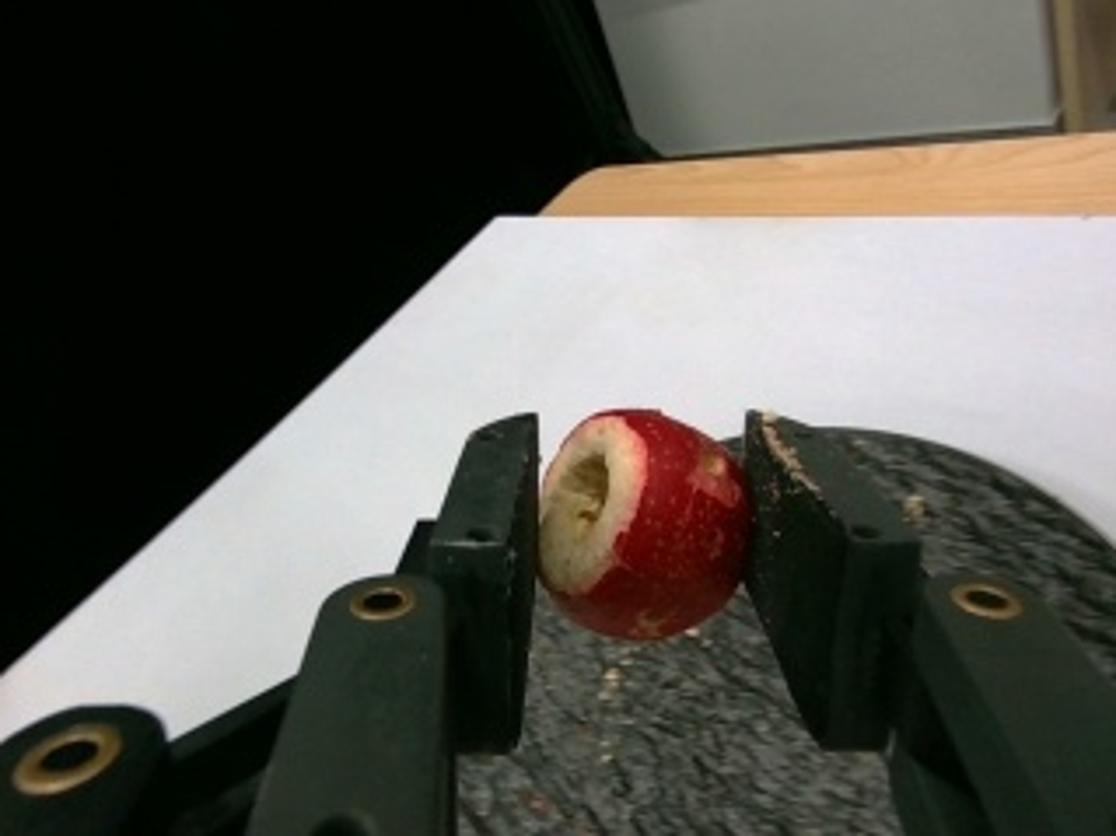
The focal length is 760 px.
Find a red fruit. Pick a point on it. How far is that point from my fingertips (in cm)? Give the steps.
Where the fingertips would meet: pixel (649, 460), depth ≈ 11.2 cm
Red fruit: pixel (645, 505), depth ≈ 8.8 cm
Forward = object depth − fingertip depth = 8.8 − 11.2 = -2.4 cm
Right of the fingertips ≈ -0.2 cm
Down from the fingertips ≈ 0.4 cm
Total distance = √(forward² + right² + down²) = √((-2.4)² + (-0.2)² + 0.4²) = 2.4 cm
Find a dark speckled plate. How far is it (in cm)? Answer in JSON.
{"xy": [666, 746], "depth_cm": 21.9}
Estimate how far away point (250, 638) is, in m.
0.364
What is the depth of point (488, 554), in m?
0.071
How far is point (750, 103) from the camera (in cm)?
134.8
